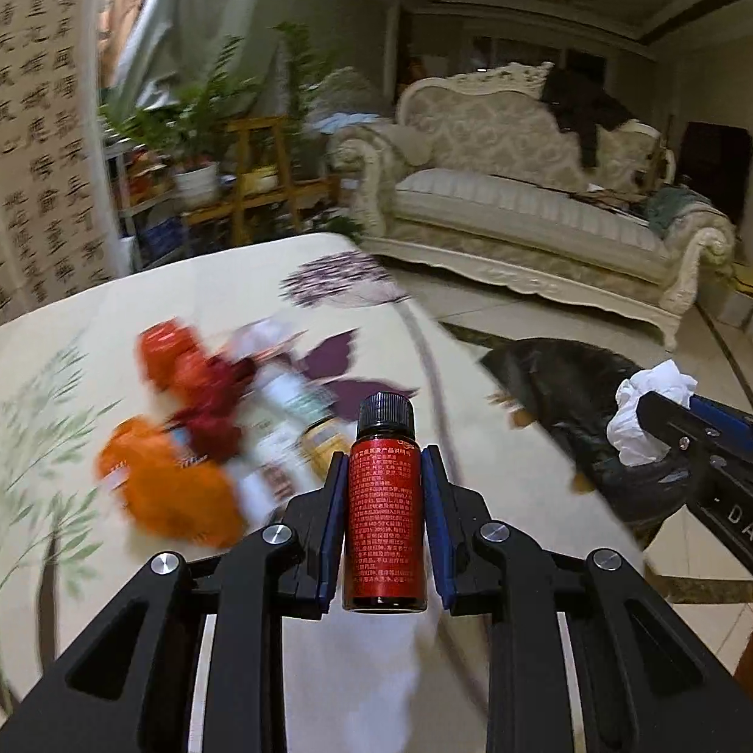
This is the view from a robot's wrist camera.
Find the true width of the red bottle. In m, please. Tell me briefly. Looks like 0.021 m.
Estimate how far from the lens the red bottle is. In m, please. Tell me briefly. Roughly 0.094 m.
